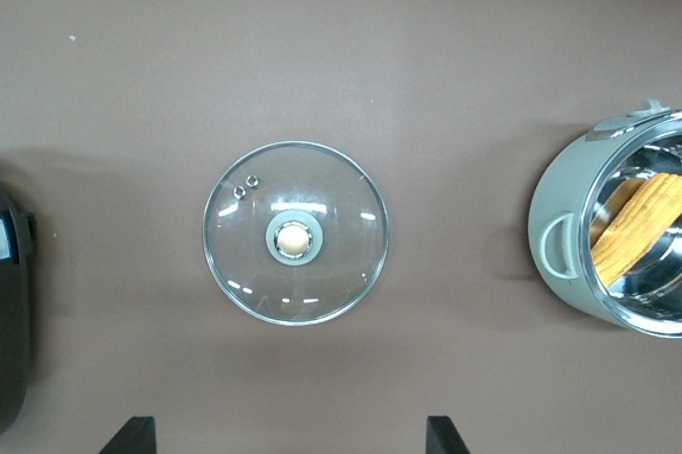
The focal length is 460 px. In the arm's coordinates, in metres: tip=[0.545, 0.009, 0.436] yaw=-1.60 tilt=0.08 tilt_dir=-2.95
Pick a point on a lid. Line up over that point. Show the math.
Lid: pixel (295, 235)
Where the gripper would land: (307, 247)
Error right in the image ≈ -0.012 m
Error up in the image ≈ 0.017 m
Image right, in the arm's axes = (cos(yaw), sin(yaw)) = (cos(-1.60), sin(-1.60)) = (-0.029, -1.000)
Image up, in the arm's axes = (-sin(yaw), cos(yaw)) = (1.000, -0.029)
Move = error right * image right + error up * image up = -0.012 * (-0.029, -1.000) + 0.017 * (1.000, -0.029) = (0.017, 0.012) m
Target = tip + move = (0.545, 0.009) + (0.017, 0.012) = (0.562, 0.021) m
Distance to move = sqrt(0.017^2 + 0.012^2) = 0.021 m
Lined up before the move (within 0.02 m)? 0.021 >= 0.02, so no
